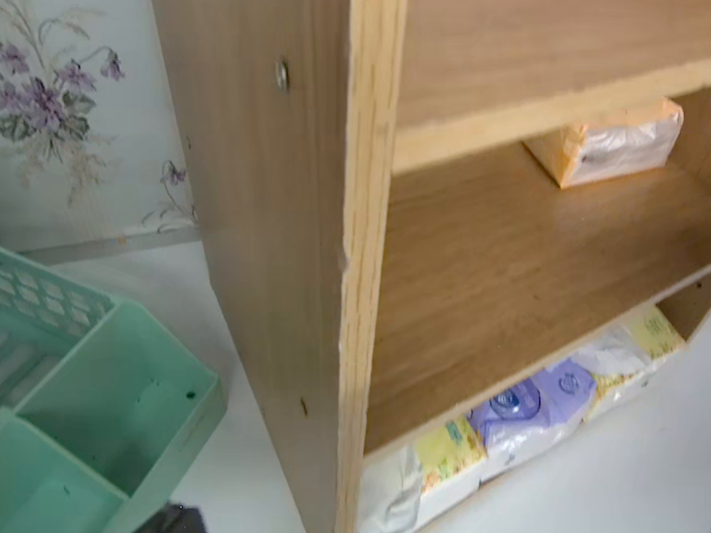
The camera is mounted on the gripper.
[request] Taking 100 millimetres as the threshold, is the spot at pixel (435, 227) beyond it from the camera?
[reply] Yes.
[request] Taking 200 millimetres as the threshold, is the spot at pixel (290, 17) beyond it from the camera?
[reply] No.
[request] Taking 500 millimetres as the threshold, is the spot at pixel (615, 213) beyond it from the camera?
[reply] No.
